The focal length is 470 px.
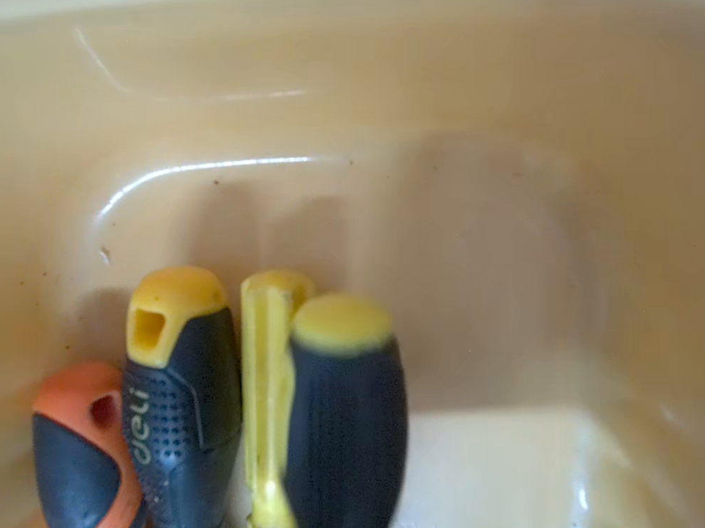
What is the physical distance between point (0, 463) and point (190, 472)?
0.047 m

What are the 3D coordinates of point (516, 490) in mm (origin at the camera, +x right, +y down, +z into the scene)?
(42, 55, 122)

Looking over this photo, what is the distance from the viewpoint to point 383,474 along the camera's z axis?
8.3 cm

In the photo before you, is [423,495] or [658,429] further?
[423,495]

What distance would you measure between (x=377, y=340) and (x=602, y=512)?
0.265 ft

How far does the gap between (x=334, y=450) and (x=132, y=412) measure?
0.051 meters

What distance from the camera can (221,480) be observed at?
0.112m

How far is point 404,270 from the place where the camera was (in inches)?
4.68

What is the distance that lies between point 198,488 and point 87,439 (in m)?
0.029

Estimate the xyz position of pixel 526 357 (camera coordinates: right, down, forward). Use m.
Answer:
(0.043, 0.022, 0.119)

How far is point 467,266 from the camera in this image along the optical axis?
118mm

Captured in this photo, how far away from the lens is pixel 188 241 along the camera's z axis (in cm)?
12.4

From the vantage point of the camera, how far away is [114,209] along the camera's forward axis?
124mm

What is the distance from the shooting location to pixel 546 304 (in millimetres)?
117

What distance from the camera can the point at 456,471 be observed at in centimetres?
12.3

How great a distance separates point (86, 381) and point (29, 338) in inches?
0.77

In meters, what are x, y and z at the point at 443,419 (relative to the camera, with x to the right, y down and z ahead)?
(0.023, 0.038, 0.122)

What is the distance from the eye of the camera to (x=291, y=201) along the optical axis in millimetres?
120

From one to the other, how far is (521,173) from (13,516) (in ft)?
0.475

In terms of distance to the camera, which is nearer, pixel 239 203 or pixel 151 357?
pixel 151 357
